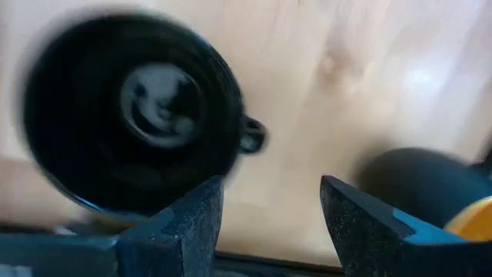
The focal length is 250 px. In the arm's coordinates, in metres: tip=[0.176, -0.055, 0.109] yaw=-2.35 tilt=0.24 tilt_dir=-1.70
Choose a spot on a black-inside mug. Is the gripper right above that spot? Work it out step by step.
Black-inside mug: pixel (131, 115)
Spot straight below the gripper: (234, 134)
Gap right in the image ≈ -0.083 m
Gap up in the image ≈ 0.020 m
Image right, in the arm's axes = (cos(yaw), sin(yaw)) = (cos(-2.35), sin(-2.35)) = (-0.703, -0.711)
Image up, in the arm's axes = (-sin(yaw), cos(yaw)) = (0.711, -0.703)
Move = gap right × image right + gap up × image up = -0.083 × (-0.703, -0.711) + 0.020 × (0.711, -0.703) = (0.073, 0.045) m
Target = tip + move = (0.176, -0.055) + (0.073, 0.045) = (0.249, -0.010) m
Length of the move = √(0.073² + 0.045²) = 0.086 m
Lined up (within 0.02 m)? 0.086 ≥ 0.02, so no
